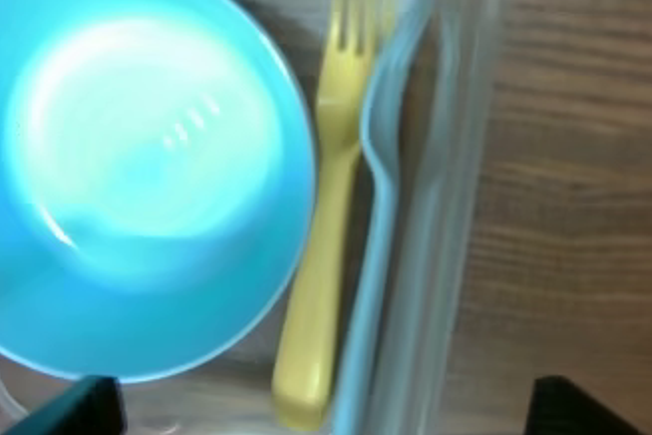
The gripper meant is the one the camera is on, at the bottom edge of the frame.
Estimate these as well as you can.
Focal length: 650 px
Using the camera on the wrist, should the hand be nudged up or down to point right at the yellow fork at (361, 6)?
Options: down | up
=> up
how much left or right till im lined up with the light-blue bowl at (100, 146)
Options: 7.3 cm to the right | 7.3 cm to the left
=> 7.3 cm to the left
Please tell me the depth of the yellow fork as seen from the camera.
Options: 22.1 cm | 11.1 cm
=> 22.1 cm
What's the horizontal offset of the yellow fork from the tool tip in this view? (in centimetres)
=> 1.6 cm to the right
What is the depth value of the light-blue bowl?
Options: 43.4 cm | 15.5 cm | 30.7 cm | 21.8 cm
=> 21.8 cm
